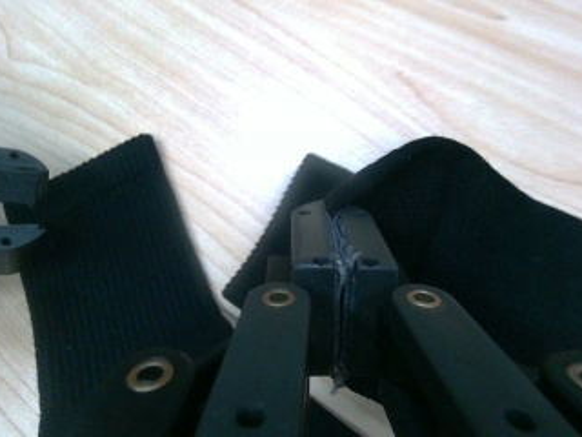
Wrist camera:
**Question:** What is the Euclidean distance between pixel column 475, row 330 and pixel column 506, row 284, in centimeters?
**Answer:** 7.1 cm.

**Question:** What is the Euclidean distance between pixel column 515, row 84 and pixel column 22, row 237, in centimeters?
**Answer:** 21.5 cm.

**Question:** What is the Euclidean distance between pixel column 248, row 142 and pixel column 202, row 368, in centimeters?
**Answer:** 13.8 cm.

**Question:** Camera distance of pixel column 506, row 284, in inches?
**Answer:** 4.8 in.

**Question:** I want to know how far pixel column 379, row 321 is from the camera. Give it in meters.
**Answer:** 0.078 m.

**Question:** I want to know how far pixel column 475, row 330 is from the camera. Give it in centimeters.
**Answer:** 6.2 cm.

